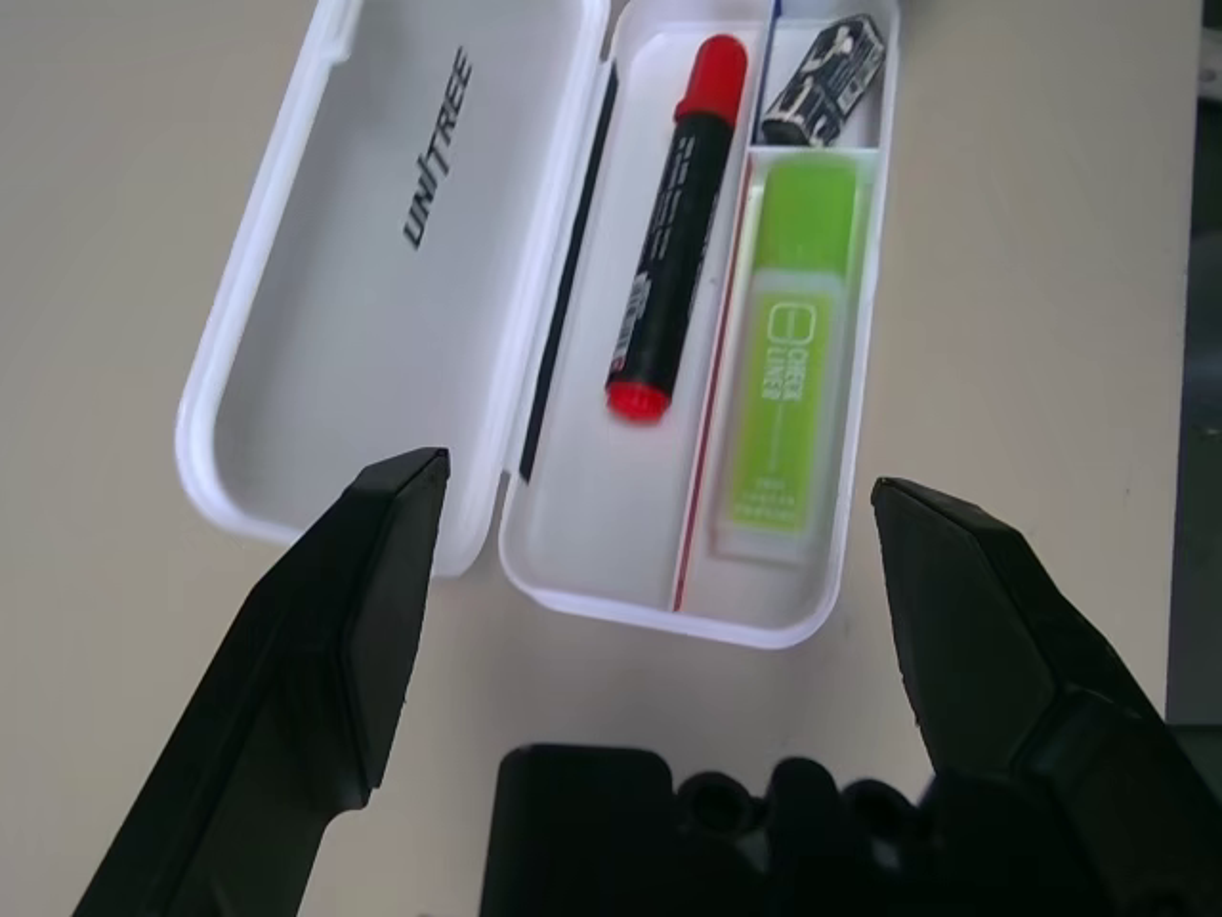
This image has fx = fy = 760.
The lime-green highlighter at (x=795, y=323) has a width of 2.6 cm.
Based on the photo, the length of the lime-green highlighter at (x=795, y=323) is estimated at 11.5 cm.
